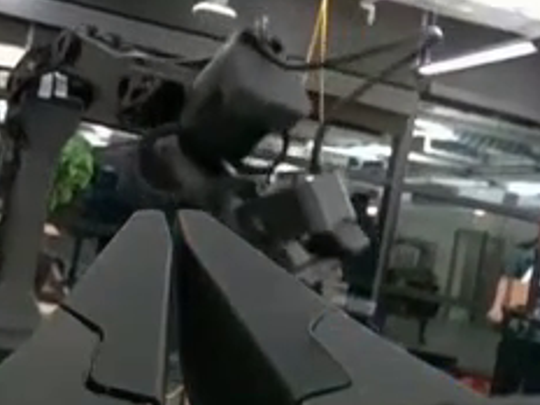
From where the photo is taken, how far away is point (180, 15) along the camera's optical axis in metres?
4.635

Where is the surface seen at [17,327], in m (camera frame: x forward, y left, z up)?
(0.700, 0.238, -0.119)

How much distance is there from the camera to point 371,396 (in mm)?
62

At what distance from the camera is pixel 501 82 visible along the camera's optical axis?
524.5cm

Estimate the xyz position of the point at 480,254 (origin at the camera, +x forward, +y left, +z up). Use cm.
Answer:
(511.4, -126.9, -30.9)

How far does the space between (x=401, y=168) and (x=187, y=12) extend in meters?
1.682

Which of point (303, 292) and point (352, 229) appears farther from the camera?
point (352, 229)

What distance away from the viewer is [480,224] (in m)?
5.142

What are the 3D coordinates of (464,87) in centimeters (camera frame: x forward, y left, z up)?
(518.8, -122.3, 75.7)

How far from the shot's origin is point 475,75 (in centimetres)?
521.2

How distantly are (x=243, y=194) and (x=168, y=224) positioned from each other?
1.327 ft

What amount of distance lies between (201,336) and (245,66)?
394 millimetres

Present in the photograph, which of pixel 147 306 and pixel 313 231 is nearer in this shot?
pixel 147 306

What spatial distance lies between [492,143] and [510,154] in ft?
0.455

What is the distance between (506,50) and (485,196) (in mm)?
943

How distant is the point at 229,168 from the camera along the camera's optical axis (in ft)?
1.658

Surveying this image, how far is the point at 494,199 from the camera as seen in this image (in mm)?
5190

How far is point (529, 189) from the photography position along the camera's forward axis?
5256 millimetres

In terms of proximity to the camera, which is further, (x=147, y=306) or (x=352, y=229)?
(x=352, y=229)

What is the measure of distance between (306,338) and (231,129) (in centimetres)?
41.0

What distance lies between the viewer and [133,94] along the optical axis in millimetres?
553
